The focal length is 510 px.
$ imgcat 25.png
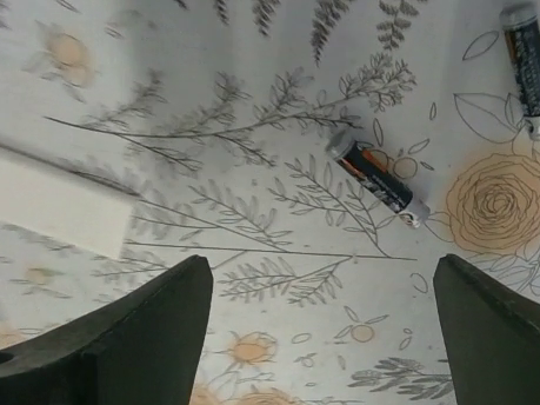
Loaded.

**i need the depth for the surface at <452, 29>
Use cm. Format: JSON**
{"result_cm": 15.0}

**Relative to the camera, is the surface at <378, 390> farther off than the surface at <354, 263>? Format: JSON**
{"result": true}

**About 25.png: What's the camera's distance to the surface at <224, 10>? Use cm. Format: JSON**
{"result_cm": 15.6}

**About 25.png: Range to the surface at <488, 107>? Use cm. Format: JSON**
{"result_cm": 15.9}

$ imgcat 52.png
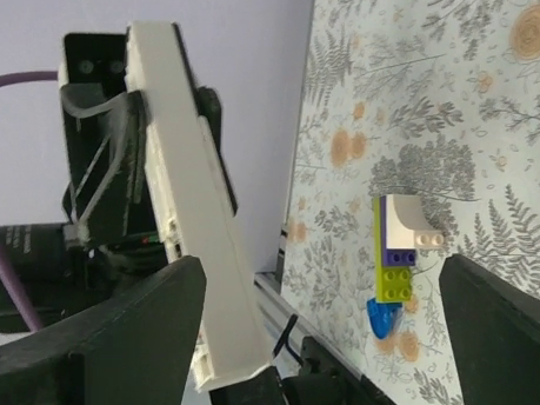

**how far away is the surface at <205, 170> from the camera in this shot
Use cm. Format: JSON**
{"result_cm": 19.6}

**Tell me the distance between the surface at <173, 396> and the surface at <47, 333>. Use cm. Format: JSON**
{"result_cm": 4.0}

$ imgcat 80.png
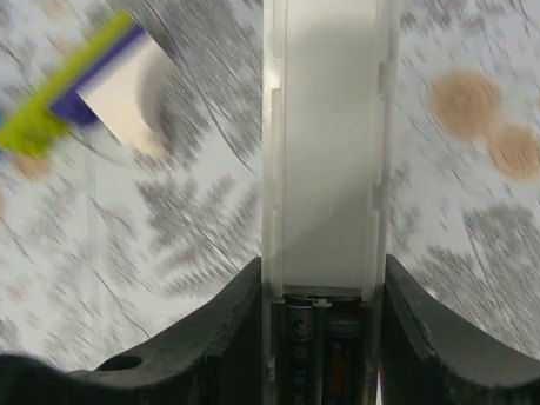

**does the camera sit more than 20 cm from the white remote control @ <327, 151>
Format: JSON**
{"result": false}

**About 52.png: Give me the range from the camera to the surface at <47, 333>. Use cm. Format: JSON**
{"result_cm": 9.5}

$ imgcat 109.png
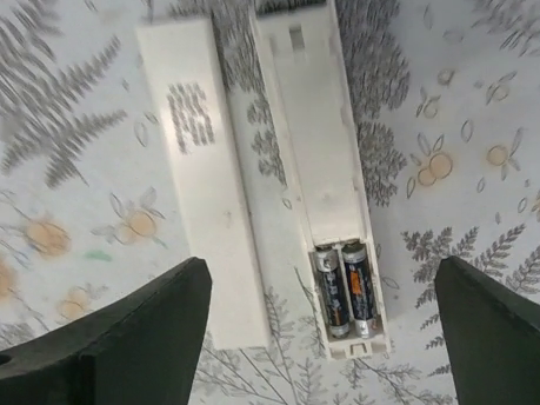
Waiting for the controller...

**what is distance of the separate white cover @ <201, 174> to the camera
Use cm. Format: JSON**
{"result_cm": 21.6}

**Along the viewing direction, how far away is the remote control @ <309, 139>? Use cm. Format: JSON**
{"result_cm": 18.6}

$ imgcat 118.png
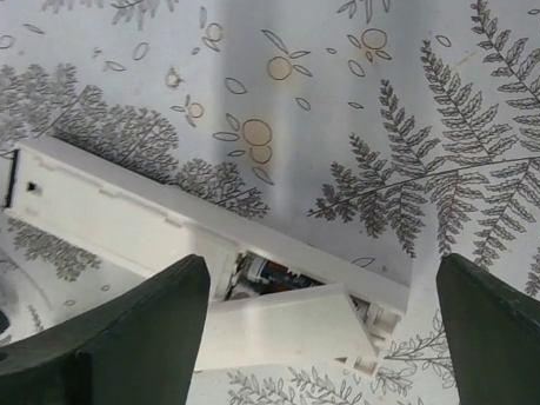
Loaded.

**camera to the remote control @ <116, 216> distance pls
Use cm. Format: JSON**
{"result_cm": 18.4}

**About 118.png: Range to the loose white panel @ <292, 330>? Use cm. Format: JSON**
{"result_cm": 16.8}

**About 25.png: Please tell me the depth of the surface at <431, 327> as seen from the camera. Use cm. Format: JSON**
{"result_cm": 20.4}

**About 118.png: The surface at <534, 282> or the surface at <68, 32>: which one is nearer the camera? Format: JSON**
{"result": "surface at <534, 282>"}

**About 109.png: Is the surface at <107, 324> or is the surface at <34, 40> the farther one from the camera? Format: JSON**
{"result": "surface at <34, 40>"}

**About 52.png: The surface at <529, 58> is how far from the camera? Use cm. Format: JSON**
{"result_cm": 34.4}

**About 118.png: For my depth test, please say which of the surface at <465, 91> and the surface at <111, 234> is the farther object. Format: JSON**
{"result": "surface at <111, 234>"}

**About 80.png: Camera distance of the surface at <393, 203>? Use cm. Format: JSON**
{"result_cm": 28.0}

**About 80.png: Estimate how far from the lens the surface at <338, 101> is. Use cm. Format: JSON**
{"result_cm": 10.7}

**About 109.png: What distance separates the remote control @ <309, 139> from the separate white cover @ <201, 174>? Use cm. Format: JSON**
{"result_cm": 5.4}

